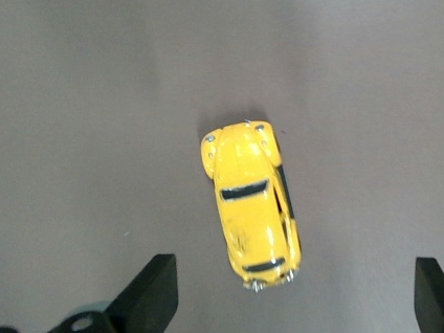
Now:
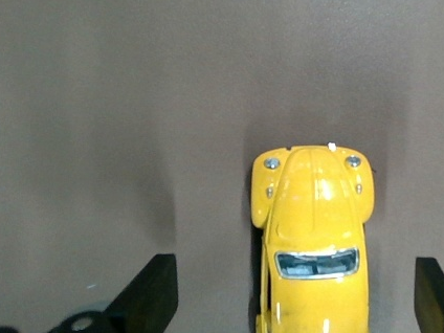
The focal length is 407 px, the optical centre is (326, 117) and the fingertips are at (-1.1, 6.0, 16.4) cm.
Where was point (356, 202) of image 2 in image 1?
[263, 152]
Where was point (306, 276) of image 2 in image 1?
[238, 199]
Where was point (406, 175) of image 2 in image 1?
[308, 132]
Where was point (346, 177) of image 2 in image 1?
[255, 138]
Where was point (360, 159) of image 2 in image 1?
[264, 126]
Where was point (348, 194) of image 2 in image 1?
[257, 148]
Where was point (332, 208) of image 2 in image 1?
[248, 158]
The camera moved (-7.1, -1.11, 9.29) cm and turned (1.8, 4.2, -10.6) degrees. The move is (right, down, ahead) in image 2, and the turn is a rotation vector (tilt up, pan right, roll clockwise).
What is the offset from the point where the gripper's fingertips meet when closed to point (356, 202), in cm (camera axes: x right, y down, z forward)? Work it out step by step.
Same point in image 1: (263, 152)
Lens distortion: small
With the camera's turn undone = (263, 152) rotated by (-1.8, -4.2, 10.6) degrees = (225, 150)
Disparity in x = 225 - 356 = -131 px
Pixels from centre = 225 - 326 = -101 px
Depth = (focal length × move right - pixels from centre × move ahead) / disparity = (407 × (-7.1) - (-101) × 9.29) / (-131) = (-2889.7 - (-938.29)) / (-131) = -1951.41 / (-131) = 14.9 cm
Right of the camera = (x - centre x) × depth / focal length = (356 - 326) × 14.9 / 407 = 1.1 cm
Down from the camera = (y - centre y) × depth / focal length = (202 - 117) × 14.9 / 407 = 3.1 cm
From the fingertips = (right, down, depth) - fingertips = (1.1, 3.1, 14.9) - (-1.1, 6.0, 16.4) = (2.2, -2.9, -1.5) cm
Is that point where the fingertips would close? no
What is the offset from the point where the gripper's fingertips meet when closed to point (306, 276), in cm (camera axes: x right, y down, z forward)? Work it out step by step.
Same point in image 1: (238, 199)
Lens distortion: small
With the camera's turn undone = (238, 199) rotated by (-1.8, -4.2, 10.6) degrees = (190, 193)
Disparity in x = 190 - 306 = -116 px
Pixels from centre = 190 - 326 = -136 px
Depth = (focal length × move right - pixels from centre × move ahead) / disparity = (407 × (-7.1) - (-136) × 9.29) / (-116) = (-2889.7 - (-1263.44)) / (-116) = -1626.26 / (-116) = 14.0 cm
Right of the camera = (x - centre x) × depth / focal length = (306 - 326) × 14.0 / 407 = -0.7 cm
Down from the camera = (y - centre y) × depth / focal length = (276 - 117) × 14.0 / 407 = 5.5 cm
From the fingertips = (right, down, depth) - fingertips = (-0.7, 5.5, 14.0) - (-1.1, 6.0, 16.4) = (0.4, -0.5, -2.4) cm
Is that point where the fingertips would close? yes
